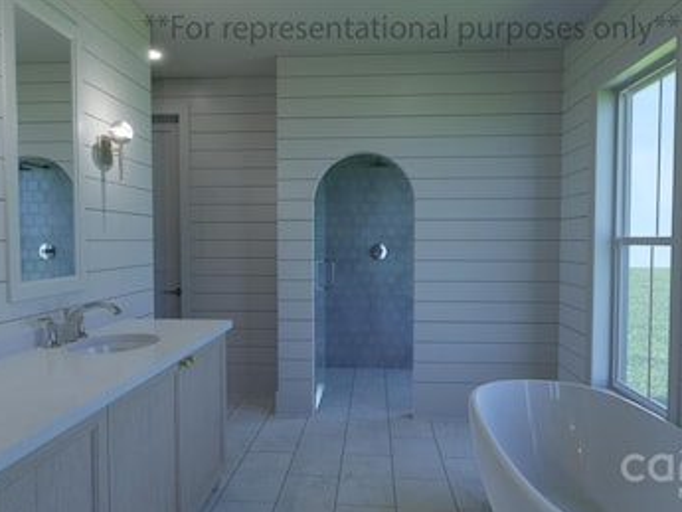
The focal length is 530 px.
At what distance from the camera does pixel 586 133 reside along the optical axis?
3.17 m

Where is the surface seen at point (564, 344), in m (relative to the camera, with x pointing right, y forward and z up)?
(1.48, 3.54, -0.59)

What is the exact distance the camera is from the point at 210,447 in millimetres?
2439

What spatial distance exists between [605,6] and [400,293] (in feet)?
10.2

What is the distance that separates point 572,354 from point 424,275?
108cm

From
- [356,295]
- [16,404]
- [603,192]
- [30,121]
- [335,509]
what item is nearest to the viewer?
[16,404]

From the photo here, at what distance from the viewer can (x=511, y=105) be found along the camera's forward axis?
11.9 ft

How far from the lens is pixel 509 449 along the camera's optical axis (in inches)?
97.6

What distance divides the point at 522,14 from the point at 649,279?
1674 millimetres

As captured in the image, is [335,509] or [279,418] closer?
[335,509]

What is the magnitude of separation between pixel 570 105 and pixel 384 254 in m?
2.33

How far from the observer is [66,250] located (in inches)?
87.3

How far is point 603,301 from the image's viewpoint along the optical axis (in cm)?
304

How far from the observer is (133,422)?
169cm

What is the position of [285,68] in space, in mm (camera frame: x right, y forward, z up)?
(-387, 3732, 1313)

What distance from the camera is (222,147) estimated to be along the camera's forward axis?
13.8 ft

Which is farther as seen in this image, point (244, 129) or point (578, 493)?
point (244, 129)

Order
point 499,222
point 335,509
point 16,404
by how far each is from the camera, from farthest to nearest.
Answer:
1. point 499,222
2. point 335,509
3. point 16,404

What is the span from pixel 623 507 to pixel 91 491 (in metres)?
1.93

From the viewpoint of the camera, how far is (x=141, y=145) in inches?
117

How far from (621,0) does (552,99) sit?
2.95 feet

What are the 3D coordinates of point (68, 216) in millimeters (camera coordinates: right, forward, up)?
(-1145, 2231, 166)
